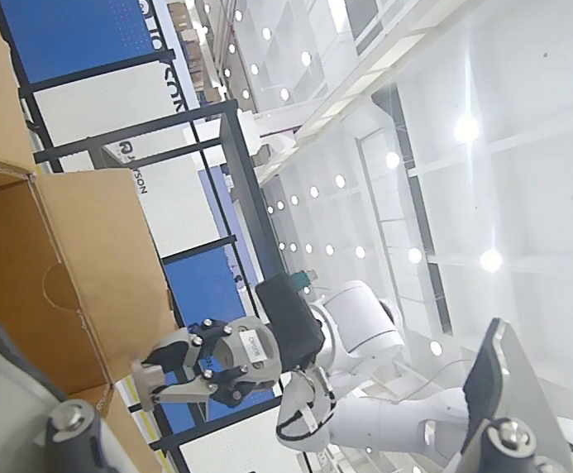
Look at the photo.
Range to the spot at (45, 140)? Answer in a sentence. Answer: The spot at (45, 140) has a depth from the camera of 284 cm.
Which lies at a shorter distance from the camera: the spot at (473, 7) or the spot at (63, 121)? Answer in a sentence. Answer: Of the spot at (473, 7) and the spot at (63, 121), nearest the camera position is the spot at (63, 121).
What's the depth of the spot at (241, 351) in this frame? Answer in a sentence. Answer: From the viewpoint of this photo, the spot at (241, 351) is 38 cm away.
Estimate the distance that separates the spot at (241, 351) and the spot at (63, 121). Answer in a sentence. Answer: From the spot at (241, 351) to the spot at (63, 121) it is 304 cm.
